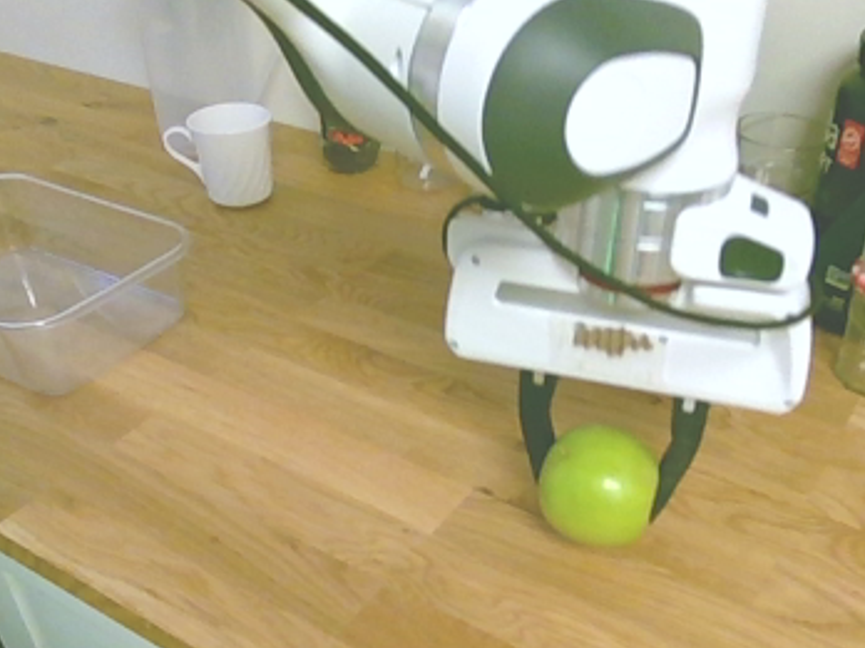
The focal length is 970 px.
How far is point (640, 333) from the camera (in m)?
0.521
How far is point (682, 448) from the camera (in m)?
0.563
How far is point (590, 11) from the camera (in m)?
0.353
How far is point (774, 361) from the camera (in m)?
0.508
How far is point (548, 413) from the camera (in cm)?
57.5
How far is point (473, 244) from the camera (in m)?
0.520
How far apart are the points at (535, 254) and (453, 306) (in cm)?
5.9
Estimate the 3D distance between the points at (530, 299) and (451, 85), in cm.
17.3
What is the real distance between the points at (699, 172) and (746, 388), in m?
0.128
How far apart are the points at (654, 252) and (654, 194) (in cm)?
2.9
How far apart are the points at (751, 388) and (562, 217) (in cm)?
13.8
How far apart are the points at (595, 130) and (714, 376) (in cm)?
19.2
